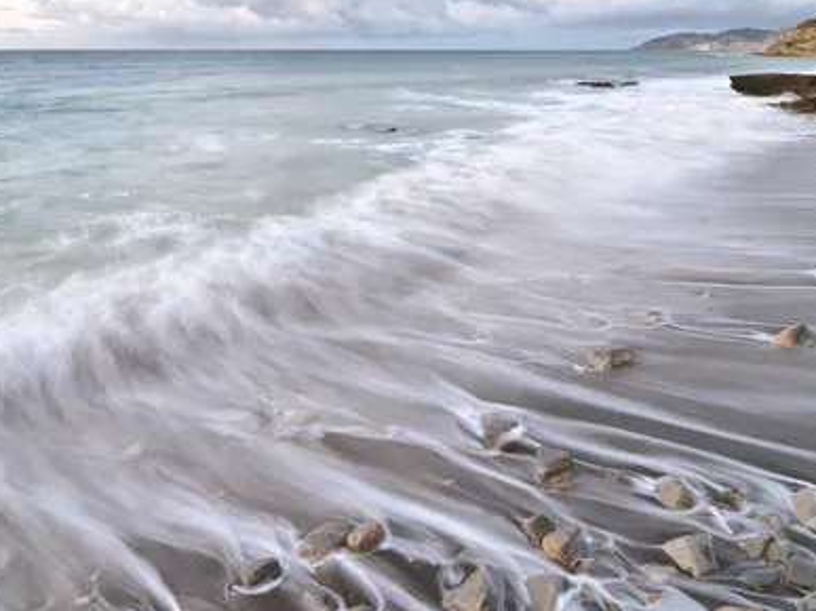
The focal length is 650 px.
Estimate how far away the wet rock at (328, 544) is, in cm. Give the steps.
Opposite edges: (298, 553), (353, 525)
Actual size ≈ 32.5 cm
Size in the image = √((353 - 298)² + (553 - 525)²) = 62 px
Distance from the camera = focal length × actual size / size in the image = 650 × 32.5 / 62 = 340.7 cm
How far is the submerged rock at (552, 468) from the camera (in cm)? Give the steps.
Opposite edges: (555, 448), (555, 487)
Actual size ≈ 23.3 cm
Size in the image = 487 - 448 = 39 px
Distance from the camera = focal length × actual size / size in the image = 650 × 23.3 / 39 = 388.3 cm
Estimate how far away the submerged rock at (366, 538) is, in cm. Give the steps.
Opposite edges: (346, 536), (386, 536)
Actual size ≈ 21.4 cm
Size in the image = 386 - 346 = 40 px
Distance from the camera = focal length × actual size / size in the image = 650 × 21.4 / 40 = 347.7 cm
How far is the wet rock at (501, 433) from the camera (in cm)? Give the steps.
Opposite edges: (480, 431), (522, 431)
Actual size ≈ 28.1 cm
Size in the image = 522 - 480 = 42 px
Distance from the camera = focal length × actual size / size in the image = 650 × 28.1 / 42 = 434.9 cm
